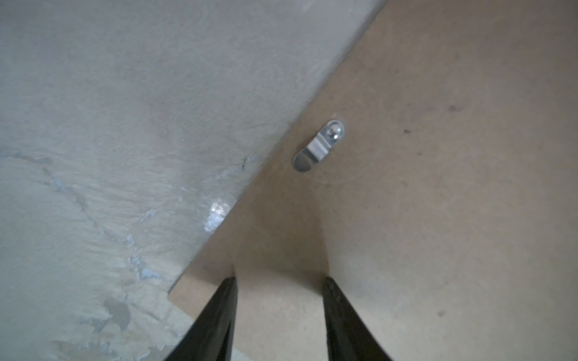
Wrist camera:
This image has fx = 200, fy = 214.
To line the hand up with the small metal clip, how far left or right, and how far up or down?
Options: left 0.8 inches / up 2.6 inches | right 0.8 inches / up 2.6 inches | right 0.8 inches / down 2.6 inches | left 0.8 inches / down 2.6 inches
right 0.8 inches / up 2.6 inches
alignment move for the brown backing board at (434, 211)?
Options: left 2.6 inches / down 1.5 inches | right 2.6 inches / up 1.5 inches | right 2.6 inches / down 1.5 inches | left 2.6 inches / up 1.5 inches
right 2.6 inches / up 1.5 inches
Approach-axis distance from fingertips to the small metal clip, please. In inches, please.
0.6 inches.
